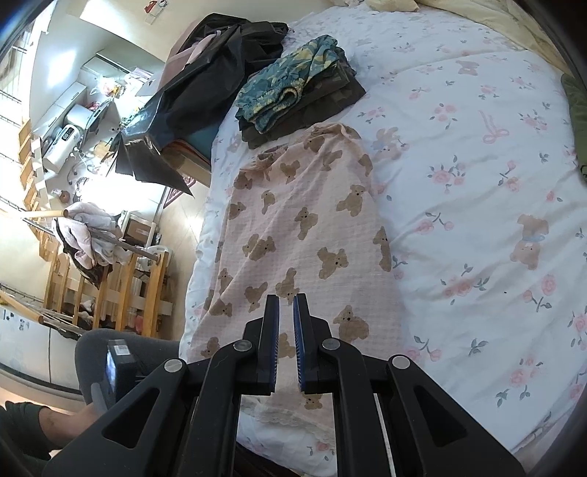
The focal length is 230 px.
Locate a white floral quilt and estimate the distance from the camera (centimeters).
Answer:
(476, 206), 18.4 centimeters

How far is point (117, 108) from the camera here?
191.9 centimetres

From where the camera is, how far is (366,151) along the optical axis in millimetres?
309

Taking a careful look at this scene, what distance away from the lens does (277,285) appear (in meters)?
0.299

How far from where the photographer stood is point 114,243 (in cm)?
118.4

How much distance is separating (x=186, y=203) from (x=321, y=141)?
186.0cm

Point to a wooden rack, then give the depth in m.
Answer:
(120, 289), 1.389 m

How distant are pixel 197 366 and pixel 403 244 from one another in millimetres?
239

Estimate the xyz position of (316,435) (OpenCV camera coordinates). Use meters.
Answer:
(0.036, 0.226, 0.191)

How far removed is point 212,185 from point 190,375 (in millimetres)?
550

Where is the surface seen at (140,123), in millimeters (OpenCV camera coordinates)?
(-505, -417, 582)

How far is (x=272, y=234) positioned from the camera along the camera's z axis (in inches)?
12.64

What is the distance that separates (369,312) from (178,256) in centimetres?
169.1

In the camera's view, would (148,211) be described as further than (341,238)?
Yes

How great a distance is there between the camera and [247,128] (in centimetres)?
45.7

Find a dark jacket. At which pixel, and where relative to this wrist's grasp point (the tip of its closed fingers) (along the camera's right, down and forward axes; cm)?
(206, 77), offset (-28.0, -61.5, 46.5)

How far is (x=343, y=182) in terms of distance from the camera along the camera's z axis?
282mm

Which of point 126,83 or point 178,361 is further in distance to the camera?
point 126,83

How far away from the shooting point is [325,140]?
0.331 m

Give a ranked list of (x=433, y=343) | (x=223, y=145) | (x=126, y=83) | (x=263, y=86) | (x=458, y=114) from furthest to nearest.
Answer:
(x=126, y=83) > (x=223, y=145) > (x=263, y=86) > (x=458, y=114) > (x=433, y=343)
